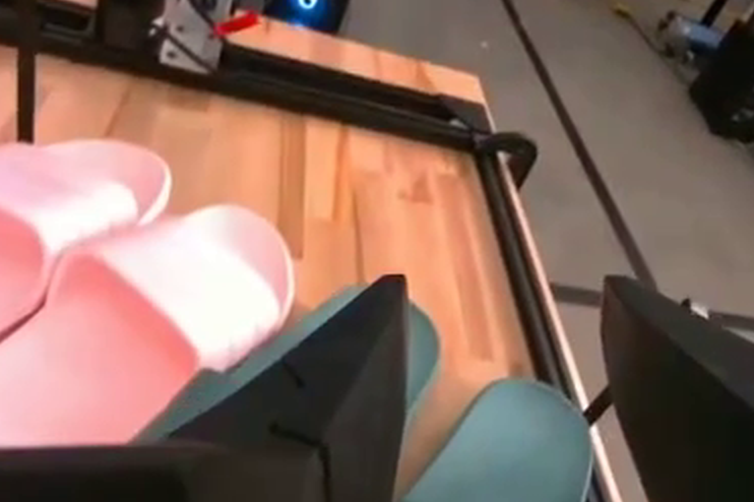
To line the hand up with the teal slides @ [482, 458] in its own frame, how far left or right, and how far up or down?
Right by 0.003 meters, down by 0.205 meters.
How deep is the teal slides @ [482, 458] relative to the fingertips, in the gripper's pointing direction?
0.188 meters.
